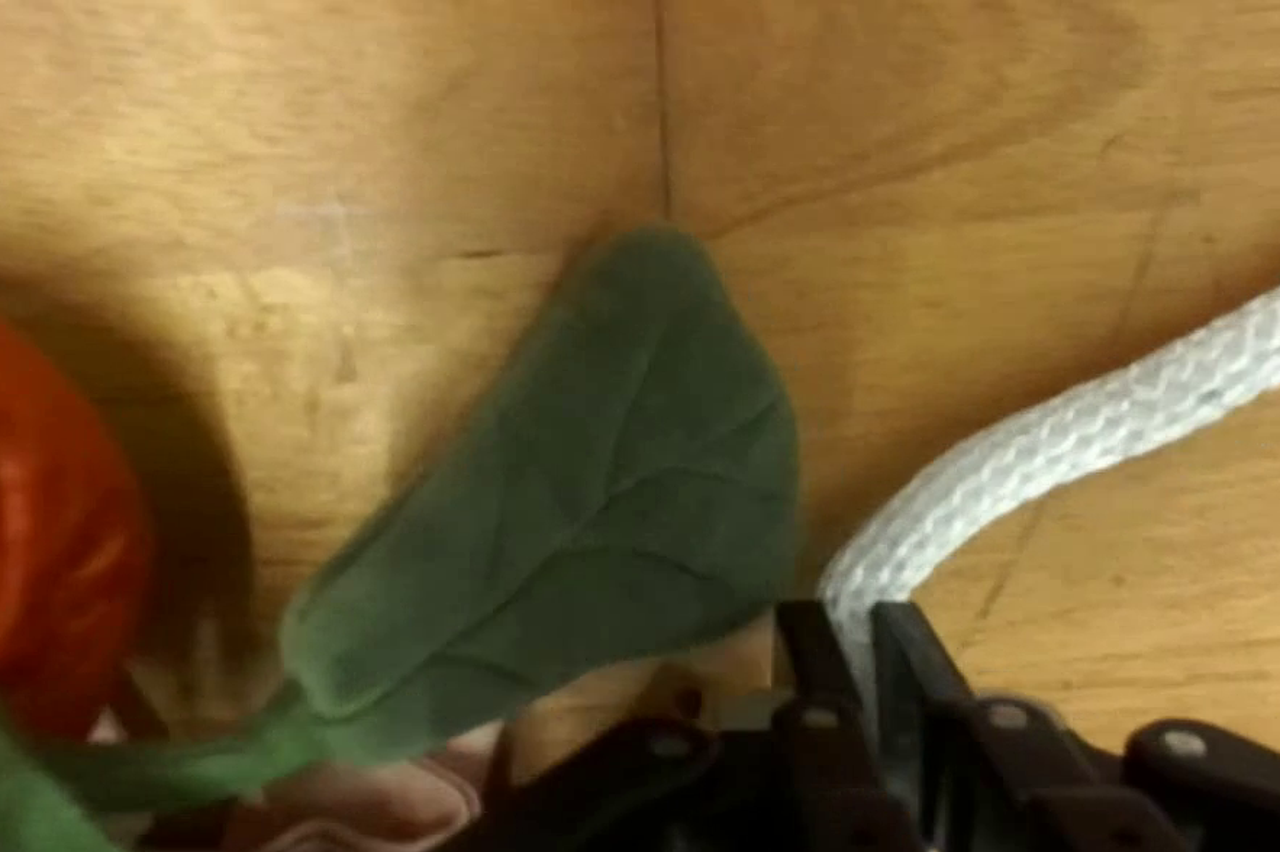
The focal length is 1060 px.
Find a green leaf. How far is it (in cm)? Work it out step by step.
Location: (587, 545)
Endpoints: (401, 757), (756, 342)
Size in pixels = sqrt((756 - 401)**2 + (757 - 342)**2) = 546 px
True size ~ 7.7 cm
Depth = focal length * true size / size in pixels = 1060 * 7.7 / 546 = 14.9 cm
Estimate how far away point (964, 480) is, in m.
0.167
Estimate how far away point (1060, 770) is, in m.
0.116
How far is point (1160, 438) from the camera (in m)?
0.173
